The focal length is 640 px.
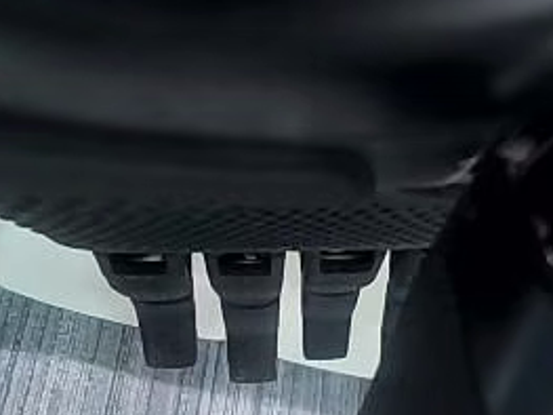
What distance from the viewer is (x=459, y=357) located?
0.07 m

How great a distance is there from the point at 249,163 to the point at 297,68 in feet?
0.04

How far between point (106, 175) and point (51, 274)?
0.53m

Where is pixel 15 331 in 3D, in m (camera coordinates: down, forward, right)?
(0.108, 0.551, -0.225)

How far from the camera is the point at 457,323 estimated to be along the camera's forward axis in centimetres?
6.8

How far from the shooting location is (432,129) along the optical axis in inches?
2.46

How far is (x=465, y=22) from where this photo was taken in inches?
2.16

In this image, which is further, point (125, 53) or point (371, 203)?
point (371, 203)

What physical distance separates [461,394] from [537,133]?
0.03m

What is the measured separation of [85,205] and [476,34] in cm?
4.6

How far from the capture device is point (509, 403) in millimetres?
62

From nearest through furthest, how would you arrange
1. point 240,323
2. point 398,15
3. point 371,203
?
1. point 398,15
2. point 371,203
3. point 240,323

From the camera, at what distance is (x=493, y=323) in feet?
0.21

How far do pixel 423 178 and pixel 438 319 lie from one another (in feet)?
0.05

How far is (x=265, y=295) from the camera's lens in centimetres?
14.4

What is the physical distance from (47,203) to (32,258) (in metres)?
0.51

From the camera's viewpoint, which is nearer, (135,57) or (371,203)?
(135,57)

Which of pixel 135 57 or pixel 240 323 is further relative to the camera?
pixel 240 323

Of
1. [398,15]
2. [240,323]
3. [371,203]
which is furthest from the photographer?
[240,323]

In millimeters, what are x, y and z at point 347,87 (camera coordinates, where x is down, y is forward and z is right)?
(-10, 59, 6)

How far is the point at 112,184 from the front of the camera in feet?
0.23

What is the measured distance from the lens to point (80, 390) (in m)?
0.55

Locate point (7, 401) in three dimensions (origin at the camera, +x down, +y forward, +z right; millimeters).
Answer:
(163, 529, -227)
